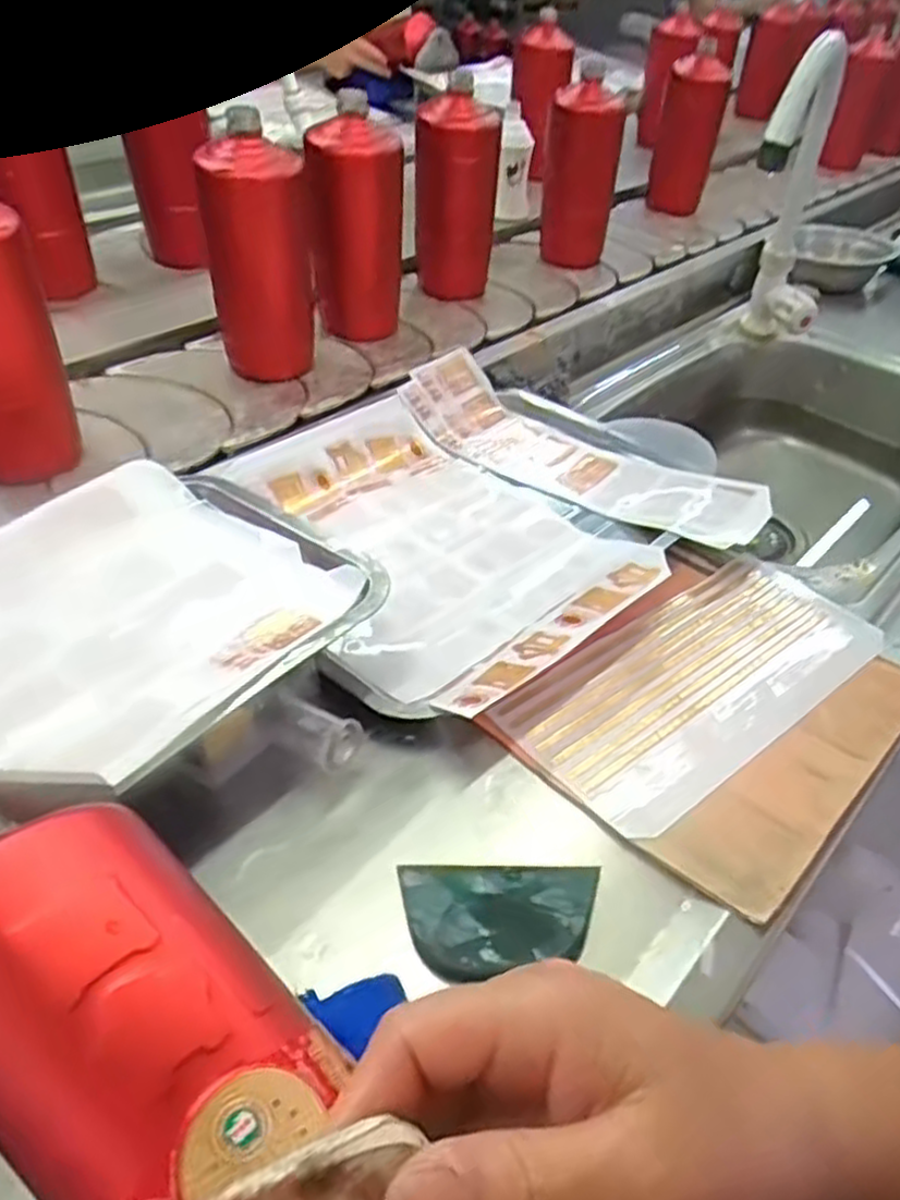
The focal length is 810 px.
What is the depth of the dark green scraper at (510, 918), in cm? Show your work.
Opposite edges: (403, 909), (593, 909)
Physical size ≈ 9.1 cm
Apparent size = 593 − 403 = 190 px
Depth = focal length × physical size ÷ apparent size = 810 × 9.1 ÷ 190 = 38.8 cm
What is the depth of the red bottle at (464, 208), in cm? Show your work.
Opposite edges: (458, 90), (458, 302)
Physical size ≈ 20.8 cm
Apparent size = 302 − 90 = 212 px
Depth = focal length × physical size ÷ apparent size = 810 × 20.8 ÷ 212 = 79.5 cm
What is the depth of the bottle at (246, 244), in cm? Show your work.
Opposite edges: (242, 104), (273, 383)
Physical size ≈ 22.8 cm
Apparent size = √((273 − 242)² + (383 − 104)²) = 281 px
Depth = focal length × physical size ÷ apparent size = 810 × 22.8 ÷ 281 = 65.7 cm
